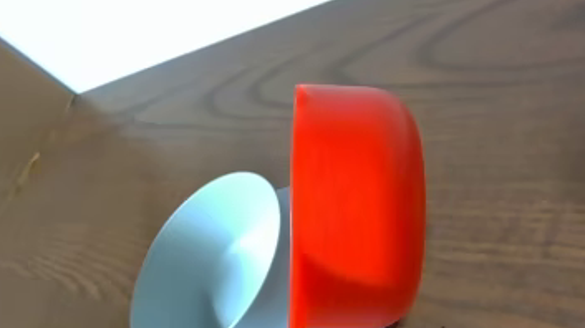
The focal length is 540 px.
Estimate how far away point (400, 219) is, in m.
0.10
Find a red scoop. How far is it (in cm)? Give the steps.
Pixel: (355, 207)
Edges: (290, 247), (423, 249)
Apparent size = √((423 - 290)² + (249 - 247)²) = 133 px
Real size ≈ 2.5 cm
Distance = focal length × real size / apparent size = 540 × 2.5 / 133 = 10.2 cm
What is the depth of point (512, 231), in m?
0.28
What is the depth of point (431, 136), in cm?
35.2
